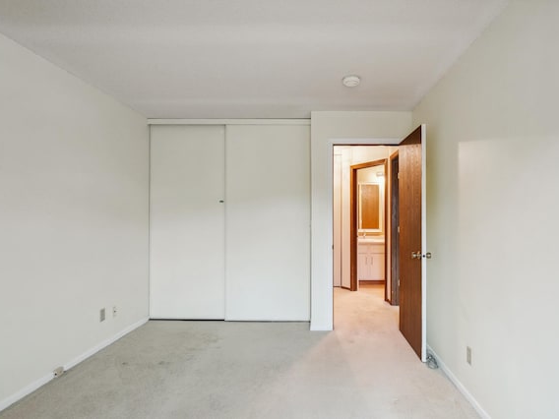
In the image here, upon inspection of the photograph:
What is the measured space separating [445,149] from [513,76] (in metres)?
0.80

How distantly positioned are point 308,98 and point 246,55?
3.03ft

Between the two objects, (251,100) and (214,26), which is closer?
(214,26)

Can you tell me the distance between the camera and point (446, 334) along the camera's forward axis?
7.52 feet

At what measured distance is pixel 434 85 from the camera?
2.52 m

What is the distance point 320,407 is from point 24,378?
2051 millimetres

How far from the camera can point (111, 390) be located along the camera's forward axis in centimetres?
201

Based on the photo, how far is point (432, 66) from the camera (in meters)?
2.22

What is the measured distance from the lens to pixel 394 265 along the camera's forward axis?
4.02 metres

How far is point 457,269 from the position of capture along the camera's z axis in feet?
6.99

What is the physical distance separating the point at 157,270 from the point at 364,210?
376 cm

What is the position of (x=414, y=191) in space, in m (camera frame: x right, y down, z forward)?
(1.20, -0.16, 2.55)

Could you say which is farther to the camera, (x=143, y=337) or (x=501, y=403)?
(x=143, y=337)

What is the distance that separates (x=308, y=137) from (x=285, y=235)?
122cm

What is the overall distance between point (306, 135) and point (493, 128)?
6.57ft

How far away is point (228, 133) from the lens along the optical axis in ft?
11.2

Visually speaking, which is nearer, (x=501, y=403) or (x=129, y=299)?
(x=501, y=403)

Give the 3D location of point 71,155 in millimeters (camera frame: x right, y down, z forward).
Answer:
(-1731, -446, 2288)

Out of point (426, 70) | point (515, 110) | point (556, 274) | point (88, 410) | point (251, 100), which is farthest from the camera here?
point (251, 100)

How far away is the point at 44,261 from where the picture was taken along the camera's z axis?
2.06 meters

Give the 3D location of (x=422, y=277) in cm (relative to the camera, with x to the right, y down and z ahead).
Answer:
(118, 56, 236)

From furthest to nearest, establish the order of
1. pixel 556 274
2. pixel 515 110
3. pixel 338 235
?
pixel 338 235
pixel 515 110
pixel 556 274

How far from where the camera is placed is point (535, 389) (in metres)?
1.38
